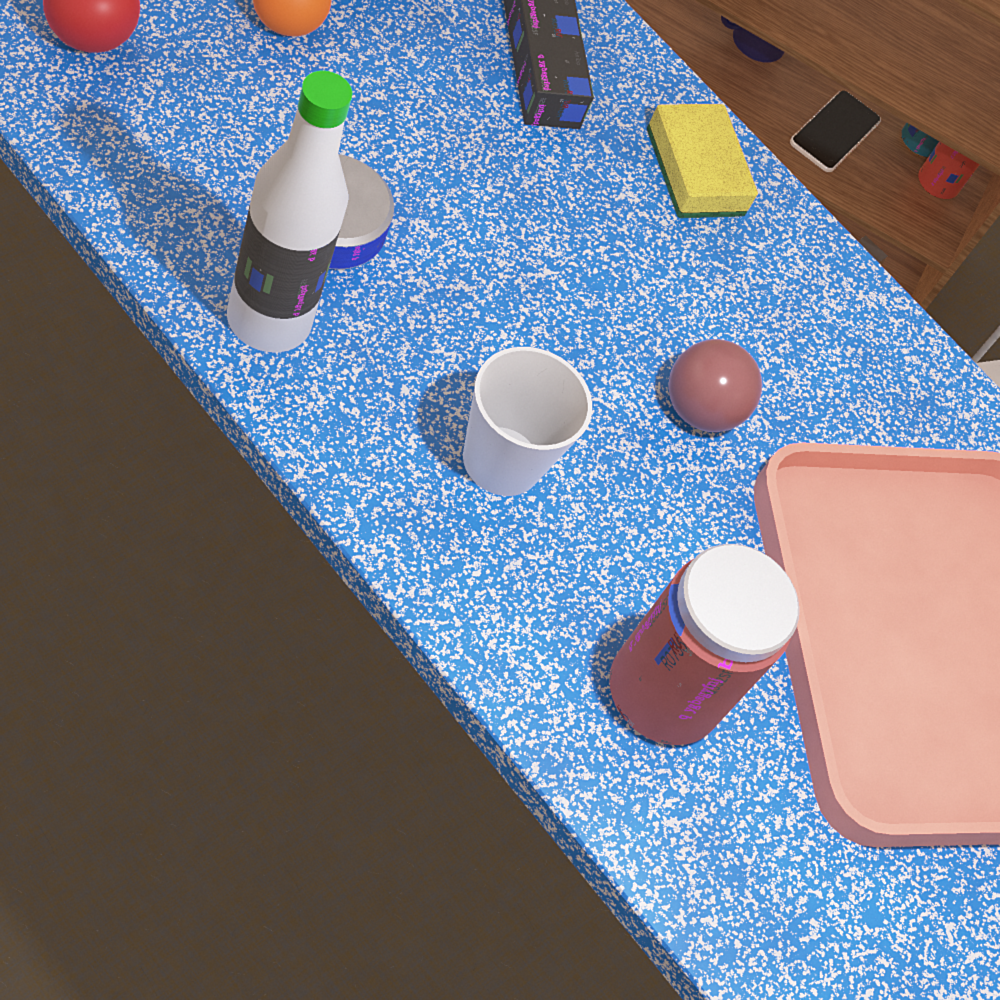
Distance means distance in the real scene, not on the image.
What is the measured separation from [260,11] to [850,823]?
0.739 m

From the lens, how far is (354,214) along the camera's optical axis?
49.18 inches

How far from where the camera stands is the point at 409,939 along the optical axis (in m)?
2.011

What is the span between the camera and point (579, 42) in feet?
4.565

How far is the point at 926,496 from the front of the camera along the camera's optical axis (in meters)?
1.298

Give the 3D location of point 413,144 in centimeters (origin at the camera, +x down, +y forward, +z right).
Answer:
(-27.2, 134.4, -6.6)

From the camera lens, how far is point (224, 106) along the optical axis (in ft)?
4.311

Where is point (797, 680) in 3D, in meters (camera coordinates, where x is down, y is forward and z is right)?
(0.122, 1.181, 0.200)

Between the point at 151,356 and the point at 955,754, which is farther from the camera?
the point at 151,356

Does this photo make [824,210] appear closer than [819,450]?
No

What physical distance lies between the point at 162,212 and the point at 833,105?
5.122ft

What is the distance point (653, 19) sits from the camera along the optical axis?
8.472 ft

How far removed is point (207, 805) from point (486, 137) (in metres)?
0.973

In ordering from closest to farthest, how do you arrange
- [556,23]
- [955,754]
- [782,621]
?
[782,621]
[955,754]
[556,23]

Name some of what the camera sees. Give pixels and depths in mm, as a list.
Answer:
- bottle (293,223): 1097 mm
- jar (704,644): 1033 mm

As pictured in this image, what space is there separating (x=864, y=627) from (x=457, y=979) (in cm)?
95.2

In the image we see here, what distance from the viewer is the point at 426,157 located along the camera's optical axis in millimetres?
1341

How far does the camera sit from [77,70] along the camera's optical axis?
50.97 inches
